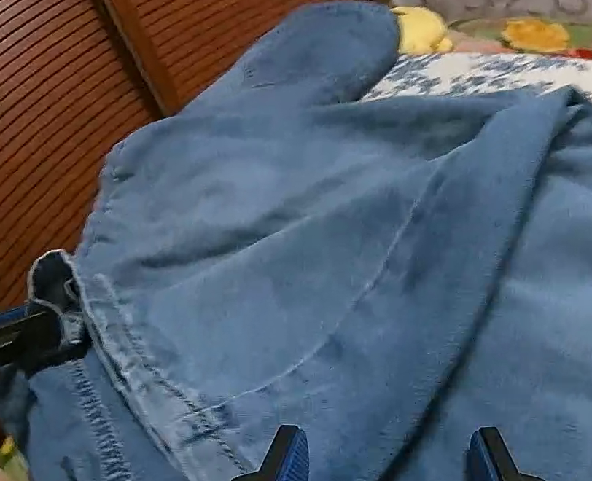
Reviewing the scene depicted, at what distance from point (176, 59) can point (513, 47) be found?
85.0 cm

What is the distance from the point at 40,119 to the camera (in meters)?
0.750

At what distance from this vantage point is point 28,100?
2.372 ft

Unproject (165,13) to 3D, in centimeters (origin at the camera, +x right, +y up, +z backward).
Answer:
(-28.8, 47.5, -85.3)

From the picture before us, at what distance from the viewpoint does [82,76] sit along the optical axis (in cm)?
79.1

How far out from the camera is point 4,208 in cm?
72.3

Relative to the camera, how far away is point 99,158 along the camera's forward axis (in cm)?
85.4

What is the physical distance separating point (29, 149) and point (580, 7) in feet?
6.474

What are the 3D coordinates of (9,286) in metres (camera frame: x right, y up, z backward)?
(-0.546, -0.057, -0.747)

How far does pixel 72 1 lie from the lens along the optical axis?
2.393 feet

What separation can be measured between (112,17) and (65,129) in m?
0.233

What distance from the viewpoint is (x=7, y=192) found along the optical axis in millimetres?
725

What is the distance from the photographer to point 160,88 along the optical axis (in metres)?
0.891

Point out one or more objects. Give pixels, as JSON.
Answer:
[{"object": "denim", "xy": [363, 280]}]
